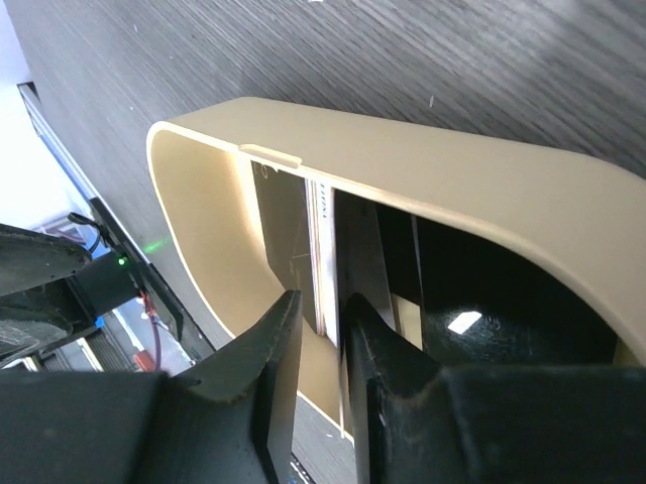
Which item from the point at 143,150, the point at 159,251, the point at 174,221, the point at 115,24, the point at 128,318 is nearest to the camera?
the point at 174,221

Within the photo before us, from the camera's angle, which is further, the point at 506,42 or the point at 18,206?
the point at 18,206

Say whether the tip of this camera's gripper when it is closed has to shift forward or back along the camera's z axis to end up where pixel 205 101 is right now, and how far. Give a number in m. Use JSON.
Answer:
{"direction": "forward", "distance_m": 0.062}

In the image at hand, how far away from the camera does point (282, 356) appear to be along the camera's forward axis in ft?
0.29

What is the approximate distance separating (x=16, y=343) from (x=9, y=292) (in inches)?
1.71

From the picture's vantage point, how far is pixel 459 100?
4.30 inches

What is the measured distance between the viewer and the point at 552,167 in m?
0.08

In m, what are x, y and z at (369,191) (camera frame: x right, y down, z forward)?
(0.009, -0.010, 0.082)

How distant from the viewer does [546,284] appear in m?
0.10

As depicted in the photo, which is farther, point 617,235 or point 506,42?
point 506,42

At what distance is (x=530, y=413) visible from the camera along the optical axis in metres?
0.03

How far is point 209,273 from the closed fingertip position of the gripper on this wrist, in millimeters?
78

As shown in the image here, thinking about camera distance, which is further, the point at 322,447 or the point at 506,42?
the point at 322,447

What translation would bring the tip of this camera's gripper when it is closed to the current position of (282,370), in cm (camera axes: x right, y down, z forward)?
(-0.8, 0.6, -6.2)

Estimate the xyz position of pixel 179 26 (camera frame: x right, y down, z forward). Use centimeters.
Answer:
(-6.5, -9.8, 19.9)

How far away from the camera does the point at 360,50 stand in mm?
126

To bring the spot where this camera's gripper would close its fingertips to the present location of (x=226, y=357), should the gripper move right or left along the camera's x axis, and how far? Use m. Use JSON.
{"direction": "left", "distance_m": 0.019}

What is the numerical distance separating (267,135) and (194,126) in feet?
0.10

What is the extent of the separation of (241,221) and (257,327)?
11.2cm

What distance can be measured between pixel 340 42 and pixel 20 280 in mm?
171

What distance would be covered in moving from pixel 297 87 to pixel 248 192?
0.211 ft

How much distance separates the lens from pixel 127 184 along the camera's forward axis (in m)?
0.40

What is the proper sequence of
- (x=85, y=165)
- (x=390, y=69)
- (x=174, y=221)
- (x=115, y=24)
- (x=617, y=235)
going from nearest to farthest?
1. (x=617, y=235)
2. (x=390, y=69)
3. (x=174, y=221)
4. (x=115, y=24)
5. (x=85, y=165)

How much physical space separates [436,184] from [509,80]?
3.7 centimetres

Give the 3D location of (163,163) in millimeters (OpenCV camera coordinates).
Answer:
(-64, -31, 176)

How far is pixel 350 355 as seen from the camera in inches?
4.47

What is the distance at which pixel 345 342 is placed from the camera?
124 millimetres
